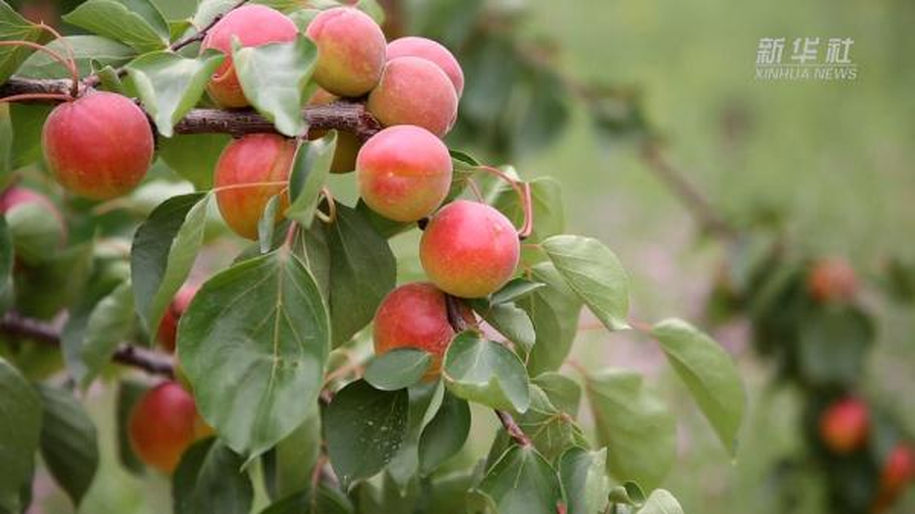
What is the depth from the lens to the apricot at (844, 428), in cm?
303.3
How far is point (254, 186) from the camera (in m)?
1.569
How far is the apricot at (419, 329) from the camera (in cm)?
158.1
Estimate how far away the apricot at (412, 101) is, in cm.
158.0
